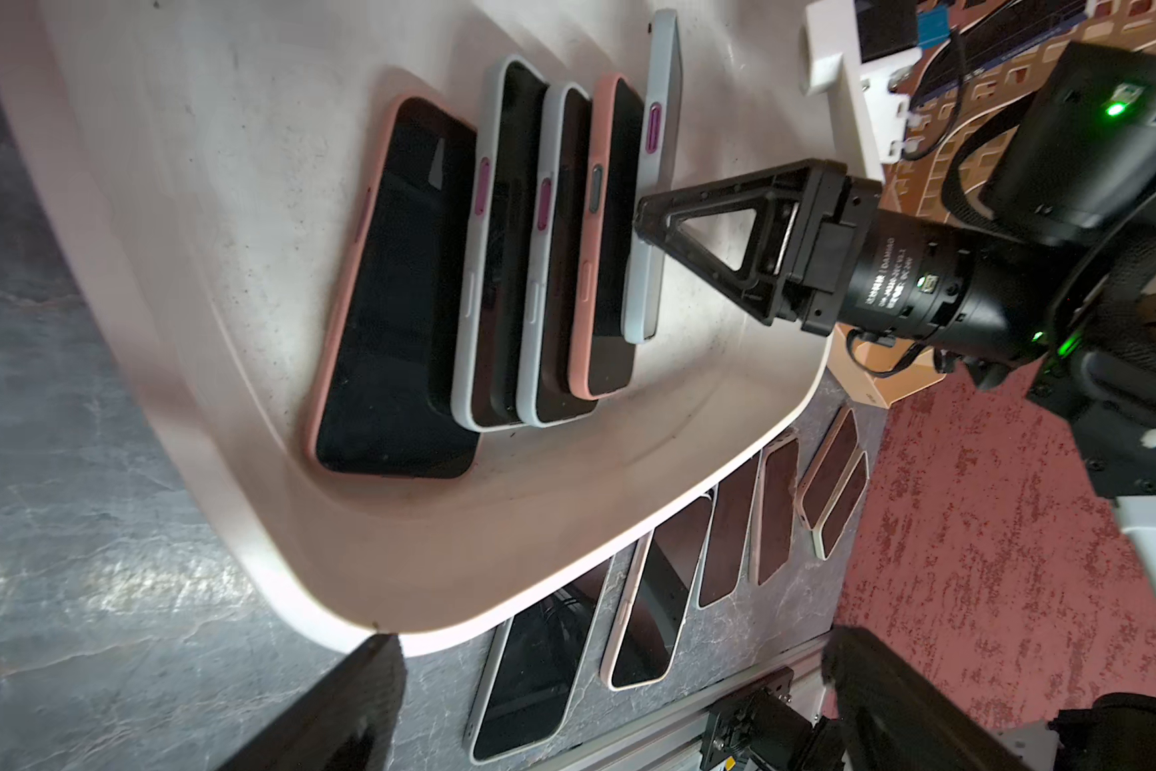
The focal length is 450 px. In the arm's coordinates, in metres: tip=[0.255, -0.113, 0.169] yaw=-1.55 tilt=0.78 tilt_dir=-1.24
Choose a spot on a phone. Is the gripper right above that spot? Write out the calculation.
Phone: pixel (380, 424)
Where the gripper would land: (391, 456)
Gap right in the picture ≈ -0.003 m
Gap up in the picture ≈ 0.014 m
Picture right, in the arm's axes = (cos(yaw), sin(yaw)) = (cos(-1.55), sin(-1.55)) = (0.021, -1.000)
Picture up, in the arm's axes = (-sin(yaw), cos(yaw)) = (1.000, 0.021)
Move = gap right × picture right + gap up × picture up = -0.003 × (0.021, -1.000) + 0.014 × (1.000, 0.021) = (0.014, 0.003) m
New position = tip + move = (0.255, -0.113) + (0.014, 0.003) = (0.269, -0.110) m
Distance to move = √(0.014² + 0.003²) = 0.014 m
Lined up (within 0.02 m)? 0.014 < 0.02, so yes
